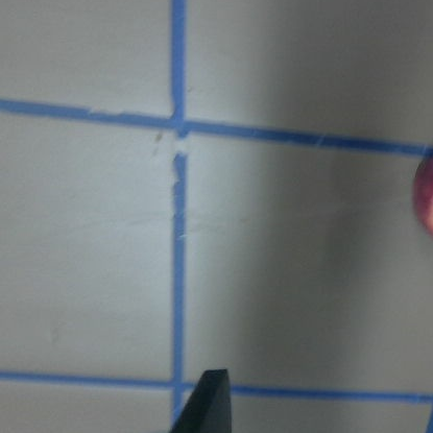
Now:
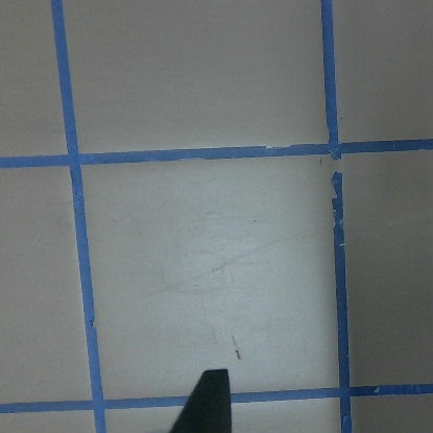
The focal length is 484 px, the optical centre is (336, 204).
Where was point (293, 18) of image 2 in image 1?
out of view
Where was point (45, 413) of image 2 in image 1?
out of view
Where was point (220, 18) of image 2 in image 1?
out of view
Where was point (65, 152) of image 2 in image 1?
out of view
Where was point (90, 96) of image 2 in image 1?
out of view
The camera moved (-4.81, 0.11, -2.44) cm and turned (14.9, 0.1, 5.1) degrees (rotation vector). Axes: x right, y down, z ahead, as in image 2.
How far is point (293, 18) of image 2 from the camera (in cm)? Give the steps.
Match in image 1: out of view, so can't triangulate
Depth by eye: about 43.5 cm
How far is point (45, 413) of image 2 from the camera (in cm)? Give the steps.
Match in image 1: out of view, so can't triangulate
Depth by eye: about 47.2 cm
